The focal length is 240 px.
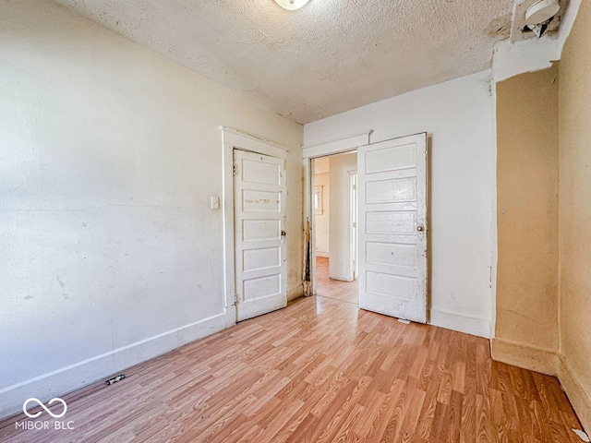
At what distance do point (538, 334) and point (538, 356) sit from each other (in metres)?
0.16

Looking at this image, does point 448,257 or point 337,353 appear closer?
point 337,353

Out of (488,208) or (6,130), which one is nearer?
(6,130)

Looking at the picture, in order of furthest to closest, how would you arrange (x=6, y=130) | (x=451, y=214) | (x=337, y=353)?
(x=451, y=214)
(x=337, y=353)
(x=6, y=130)

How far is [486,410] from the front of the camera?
1419 mm

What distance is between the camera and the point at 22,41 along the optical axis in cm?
146

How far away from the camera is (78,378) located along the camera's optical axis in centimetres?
164

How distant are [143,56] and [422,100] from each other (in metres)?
2.75

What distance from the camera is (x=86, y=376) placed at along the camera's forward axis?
167 cm

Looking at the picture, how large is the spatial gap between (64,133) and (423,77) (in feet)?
10.2

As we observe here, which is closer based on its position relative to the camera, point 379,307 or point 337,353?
point 337,353

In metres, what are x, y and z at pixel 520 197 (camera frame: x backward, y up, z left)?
(-1.84, 0.18, -1.75)

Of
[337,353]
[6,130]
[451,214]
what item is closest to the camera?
[6,130]

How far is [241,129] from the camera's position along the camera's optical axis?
9.01 ft

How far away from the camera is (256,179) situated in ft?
9.36

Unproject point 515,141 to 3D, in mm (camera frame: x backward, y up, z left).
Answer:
(-1856, 627, -1729)

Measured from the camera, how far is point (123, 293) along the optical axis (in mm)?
1854

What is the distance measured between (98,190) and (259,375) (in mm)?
1817

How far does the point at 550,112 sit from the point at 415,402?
226 cm

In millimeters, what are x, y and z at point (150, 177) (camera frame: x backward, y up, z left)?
(-2014, 374, 1231)

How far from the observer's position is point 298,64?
86.2 inches

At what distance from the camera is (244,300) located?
271 centimetres

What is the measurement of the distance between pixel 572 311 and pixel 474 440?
3.34ft
